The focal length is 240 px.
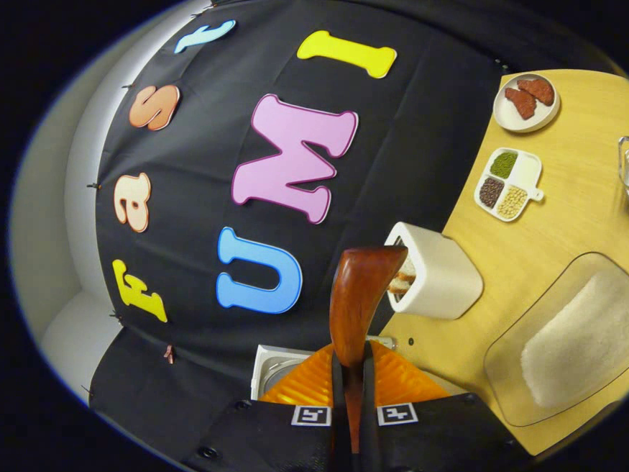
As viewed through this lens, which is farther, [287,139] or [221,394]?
[221,394]

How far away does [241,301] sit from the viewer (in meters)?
0.762

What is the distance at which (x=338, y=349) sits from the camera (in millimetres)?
105

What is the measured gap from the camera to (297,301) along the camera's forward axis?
775 mm

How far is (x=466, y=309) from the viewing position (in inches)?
14.46

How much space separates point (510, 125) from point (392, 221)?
1.488ft

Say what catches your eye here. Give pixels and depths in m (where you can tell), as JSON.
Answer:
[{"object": "wooden spoon", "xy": [356, 296], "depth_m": 0.096}, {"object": "wooden table", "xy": [579, 214]}]

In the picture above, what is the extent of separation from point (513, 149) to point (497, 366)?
0.484 meters

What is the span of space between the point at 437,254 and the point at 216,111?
726 mm

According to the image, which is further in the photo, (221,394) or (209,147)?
(221,394)

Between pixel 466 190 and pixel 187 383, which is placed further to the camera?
pixel 187 383

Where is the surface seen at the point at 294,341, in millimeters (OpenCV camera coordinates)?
(-89, 445, 782)

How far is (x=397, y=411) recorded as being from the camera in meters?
0.056

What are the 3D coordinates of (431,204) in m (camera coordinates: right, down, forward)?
(0.346, -0.109, 0.617)

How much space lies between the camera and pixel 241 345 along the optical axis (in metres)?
0.772

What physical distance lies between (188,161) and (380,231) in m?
0.651

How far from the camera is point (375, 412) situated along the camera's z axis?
5.9 cm

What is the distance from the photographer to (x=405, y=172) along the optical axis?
0.588m
